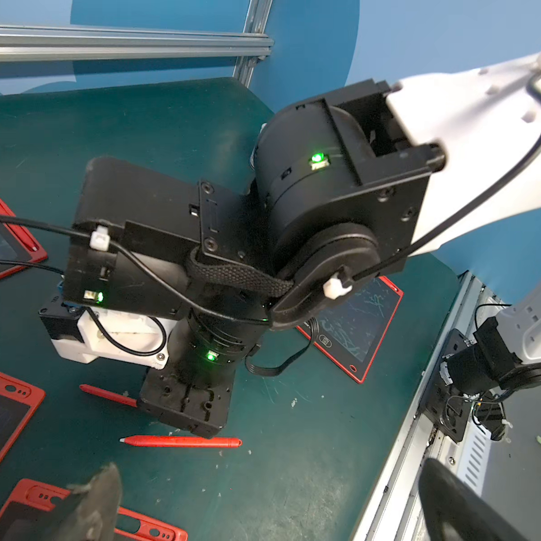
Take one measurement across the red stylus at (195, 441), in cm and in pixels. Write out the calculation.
Physical size ≈ 11.5 cm
Edge pixels: (120, 440), (241, 442)
Size in the image = √((241 − 120)² + (442 − 440)²) = 121 px
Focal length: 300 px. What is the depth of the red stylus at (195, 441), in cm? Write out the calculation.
Distance from the camera = focal length × physical size ÷ size in the image = 300 × 11.5 ÷ 121 = 28.5 cm
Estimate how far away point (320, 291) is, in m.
0.15
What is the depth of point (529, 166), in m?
0.14
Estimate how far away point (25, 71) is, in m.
0.45
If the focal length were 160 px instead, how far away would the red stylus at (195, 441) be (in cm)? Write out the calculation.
Distance from the camera = focal length × physical size ÷ size in the image = 160 × 11.5 ÷ 121 = 15.2 cm
